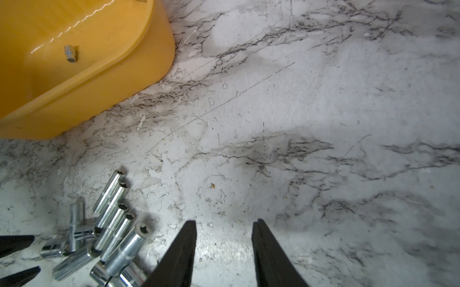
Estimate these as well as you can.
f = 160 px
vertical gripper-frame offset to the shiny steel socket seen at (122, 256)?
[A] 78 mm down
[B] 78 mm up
A
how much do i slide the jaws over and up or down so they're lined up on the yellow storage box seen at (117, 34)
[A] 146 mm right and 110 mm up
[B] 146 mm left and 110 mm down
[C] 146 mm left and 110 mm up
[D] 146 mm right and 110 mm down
C
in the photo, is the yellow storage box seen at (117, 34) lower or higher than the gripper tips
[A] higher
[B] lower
A
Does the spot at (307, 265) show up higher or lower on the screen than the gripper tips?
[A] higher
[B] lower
B
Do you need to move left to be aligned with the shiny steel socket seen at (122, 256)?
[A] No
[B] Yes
B
